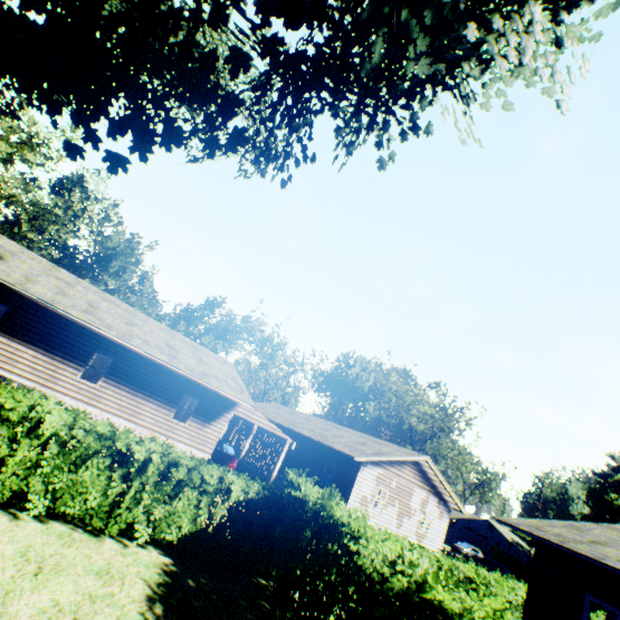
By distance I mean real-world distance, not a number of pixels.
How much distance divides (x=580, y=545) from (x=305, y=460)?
60.8 feet

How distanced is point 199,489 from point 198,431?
1090cm

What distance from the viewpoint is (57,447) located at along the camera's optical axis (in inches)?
312

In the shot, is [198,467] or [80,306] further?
[80,306]

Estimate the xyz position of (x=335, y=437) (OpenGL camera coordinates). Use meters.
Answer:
(1.87, -9.58, -27.22)

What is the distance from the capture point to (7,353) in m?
15.3

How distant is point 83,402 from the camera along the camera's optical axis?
16.8 metres

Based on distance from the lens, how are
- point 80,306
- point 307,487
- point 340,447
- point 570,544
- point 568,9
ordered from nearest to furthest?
1. point 568,9
2. point 307,487
3. point 570,544
4. point 80,306
5. point 340,447

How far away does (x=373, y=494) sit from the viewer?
76.8ft

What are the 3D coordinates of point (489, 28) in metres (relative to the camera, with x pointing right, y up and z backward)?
(3.87, 6.10, -7.80)

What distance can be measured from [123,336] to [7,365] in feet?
15.6

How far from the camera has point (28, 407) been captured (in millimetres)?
7896

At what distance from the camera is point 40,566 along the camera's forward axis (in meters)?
6.34

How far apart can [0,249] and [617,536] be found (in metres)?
28.2

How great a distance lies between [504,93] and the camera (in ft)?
28.5

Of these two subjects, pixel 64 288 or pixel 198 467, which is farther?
pixel 64 288

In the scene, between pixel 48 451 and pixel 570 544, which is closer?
pixel 48 451

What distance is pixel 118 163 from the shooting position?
923 cm

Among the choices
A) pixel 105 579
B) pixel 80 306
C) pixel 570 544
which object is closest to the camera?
pixel 105 579

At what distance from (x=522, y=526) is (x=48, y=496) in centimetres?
1418

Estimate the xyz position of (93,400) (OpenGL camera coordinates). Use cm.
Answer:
(-1059, -439, -1708)

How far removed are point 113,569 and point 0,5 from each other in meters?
13.3

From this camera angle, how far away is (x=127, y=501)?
900 centimetres
